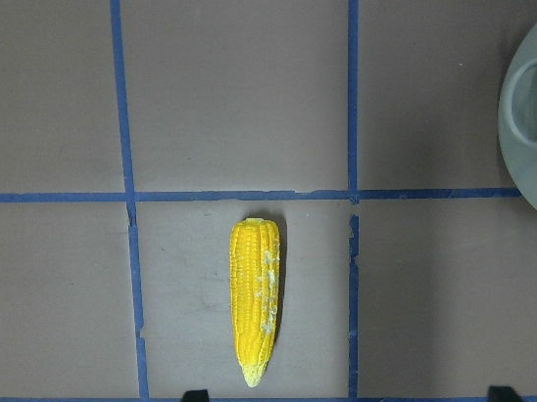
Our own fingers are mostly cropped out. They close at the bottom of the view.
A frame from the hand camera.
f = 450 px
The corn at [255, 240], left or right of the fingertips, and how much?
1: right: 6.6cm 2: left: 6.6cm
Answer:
2
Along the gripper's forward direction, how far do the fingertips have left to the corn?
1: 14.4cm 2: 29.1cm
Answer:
2
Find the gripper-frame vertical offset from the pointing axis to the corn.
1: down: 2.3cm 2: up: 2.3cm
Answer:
2
